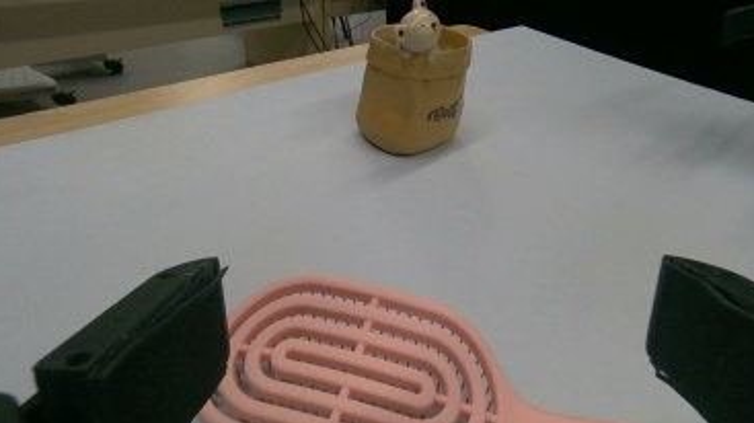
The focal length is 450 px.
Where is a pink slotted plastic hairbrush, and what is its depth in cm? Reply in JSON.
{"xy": [364, 395], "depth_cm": 15.5}
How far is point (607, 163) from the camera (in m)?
0.366
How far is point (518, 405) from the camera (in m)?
0.166
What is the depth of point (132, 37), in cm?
125.9
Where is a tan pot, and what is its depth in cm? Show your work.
Position in the image: (409, 107)
Edge pixels: (363, 81), (463, 96)
Span in pixels = sqrt((463 - 363)^2 + (96 - 81)^2) = 101 px
Real span: about 7.6 cm
Depth = focal length * real span / span in pixels = 450 * 7.6 / 101 = 33.9 cm
